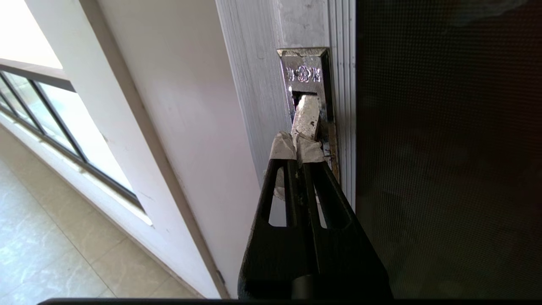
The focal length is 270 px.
1. Estimate the camera's range to the surface at (131,288). Measure in cm. Leave out the unit.
178
2. In the actual world, the surface at (118,280) is how far from the surface at (131,288) (cm)? Leave out the unit.
14
3. What depth does the camera see the surface at (118,280) at (cm)? Leave out the unit.
185
